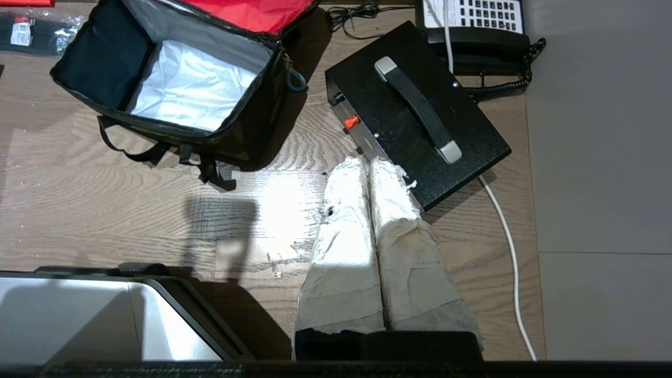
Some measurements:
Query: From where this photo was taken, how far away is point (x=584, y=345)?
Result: That's 528 millimeters.
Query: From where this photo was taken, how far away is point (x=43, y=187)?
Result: That's 661 millimeters.
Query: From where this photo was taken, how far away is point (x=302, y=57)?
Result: That's 714 millimeters.
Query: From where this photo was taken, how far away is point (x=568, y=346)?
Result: That's 564 millimeters.
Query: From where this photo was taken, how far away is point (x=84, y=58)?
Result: That's 550 millimeters.
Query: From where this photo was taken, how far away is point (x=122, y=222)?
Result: That's 653 millimeters.
